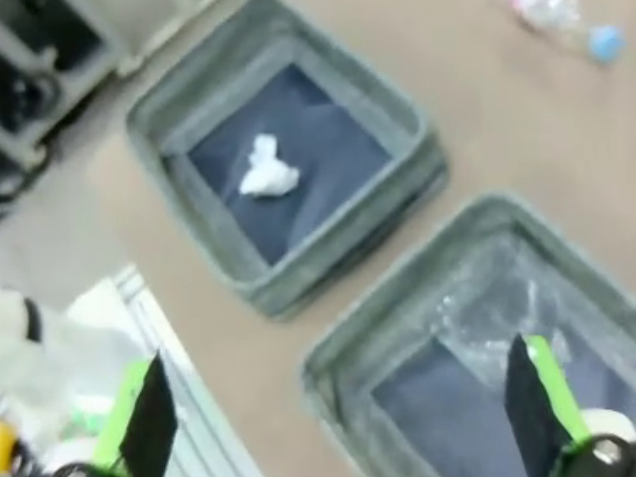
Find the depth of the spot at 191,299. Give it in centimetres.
~61.8 cm
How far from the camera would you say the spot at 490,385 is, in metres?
~0.469 m
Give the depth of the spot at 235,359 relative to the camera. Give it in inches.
~22.6 in
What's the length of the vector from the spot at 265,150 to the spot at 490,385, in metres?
~0.318 m
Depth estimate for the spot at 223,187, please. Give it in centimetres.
~65.2 cm
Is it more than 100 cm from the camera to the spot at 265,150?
No
